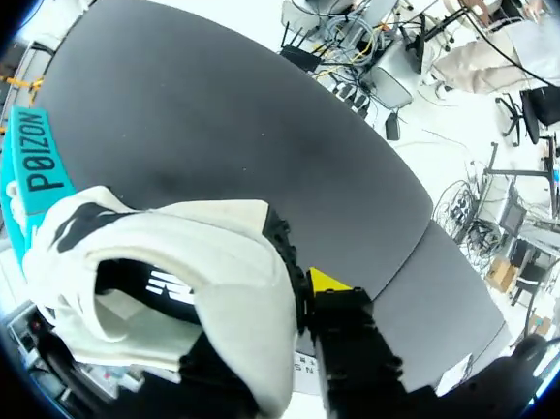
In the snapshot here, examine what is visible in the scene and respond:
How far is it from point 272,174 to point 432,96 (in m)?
1.459

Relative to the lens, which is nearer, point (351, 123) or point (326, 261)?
point (351, 123)

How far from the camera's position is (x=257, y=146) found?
0.264 m

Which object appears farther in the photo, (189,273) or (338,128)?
(338,128)

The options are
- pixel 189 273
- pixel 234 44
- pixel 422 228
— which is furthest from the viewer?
pixel 422 228

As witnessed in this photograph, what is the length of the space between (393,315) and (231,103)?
1.564ft

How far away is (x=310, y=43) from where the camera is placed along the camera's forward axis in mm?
784

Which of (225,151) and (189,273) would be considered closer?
(189,273)

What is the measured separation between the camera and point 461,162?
1.041m

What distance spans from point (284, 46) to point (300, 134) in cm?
86.0

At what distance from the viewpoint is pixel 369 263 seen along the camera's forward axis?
0.984 feet

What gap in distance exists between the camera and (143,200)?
27.1 cm

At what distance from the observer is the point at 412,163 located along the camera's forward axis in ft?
3.404

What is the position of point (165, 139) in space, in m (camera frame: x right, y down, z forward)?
(-0.173, -0.101, 0.257)

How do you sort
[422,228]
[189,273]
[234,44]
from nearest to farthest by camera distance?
[189,273] < [234,44] < [422,228]

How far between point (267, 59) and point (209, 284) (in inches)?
11.95

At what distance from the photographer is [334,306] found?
78 mm

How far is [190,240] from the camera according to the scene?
70 millimetres

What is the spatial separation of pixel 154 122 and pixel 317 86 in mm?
253

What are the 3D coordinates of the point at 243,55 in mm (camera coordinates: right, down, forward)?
(-58, -229, 239)

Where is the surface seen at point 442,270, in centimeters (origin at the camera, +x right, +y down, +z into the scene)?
(33.7, 13.5, 31.4)

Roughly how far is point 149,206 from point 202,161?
11.6 centimetres

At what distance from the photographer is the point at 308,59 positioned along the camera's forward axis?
0.787 m
